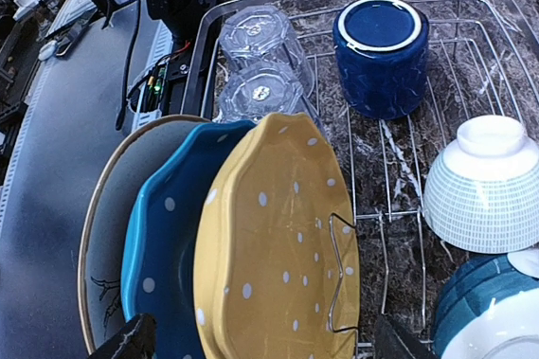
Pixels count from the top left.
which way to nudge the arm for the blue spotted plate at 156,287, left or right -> left
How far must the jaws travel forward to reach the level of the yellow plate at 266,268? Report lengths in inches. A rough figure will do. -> 2 inches
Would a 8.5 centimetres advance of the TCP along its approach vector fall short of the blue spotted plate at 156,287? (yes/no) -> no
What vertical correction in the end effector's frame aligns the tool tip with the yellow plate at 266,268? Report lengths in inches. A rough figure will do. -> down: 1 inch
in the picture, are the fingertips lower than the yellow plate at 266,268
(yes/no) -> yes
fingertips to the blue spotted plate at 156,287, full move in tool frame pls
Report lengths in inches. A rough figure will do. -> left: 2 inches, down: 1 inch, forward: 2 inches
